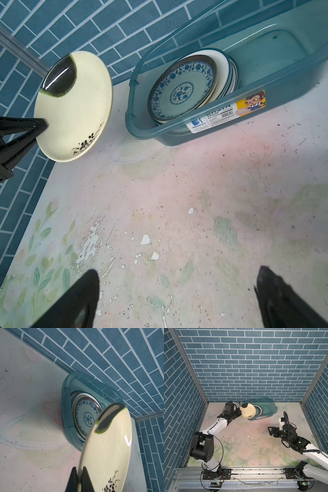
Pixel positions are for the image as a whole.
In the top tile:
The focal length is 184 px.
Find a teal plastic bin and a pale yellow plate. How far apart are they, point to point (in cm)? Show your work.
Teal plastic bin: at (277, 93), depth: about 27.3 cm
Pale yellow plate: at (75, 108), depth: about 29.7 cm
Gap across the image: about 31.2 cm
Depth gap = 29.7 - 27.3 = 2.4 cm
Straight-line distance = sqrt(gap across the image^2 + depth gap^2) = sqrt(31.2^2 + 2.4^2) = 31.3 cm
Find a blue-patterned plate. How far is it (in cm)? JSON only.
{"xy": [179, 91], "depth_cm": 38.3}
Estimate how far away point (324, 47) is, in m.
0.217
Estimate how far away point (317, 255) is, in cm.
21.2
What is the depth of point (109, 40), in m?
0.547
